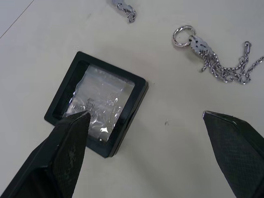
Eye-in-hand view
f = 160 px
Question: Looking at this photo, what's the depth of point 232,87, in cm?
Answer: 13.0

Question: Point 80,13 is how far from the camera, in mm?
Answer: 182

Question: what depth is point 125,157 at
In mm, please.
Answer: 141

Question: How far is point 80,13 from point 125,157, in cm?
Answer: 16.1

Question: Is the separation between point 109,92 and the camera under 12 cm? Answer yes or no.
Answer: No

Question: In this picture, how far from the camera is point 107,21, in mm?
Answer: 170

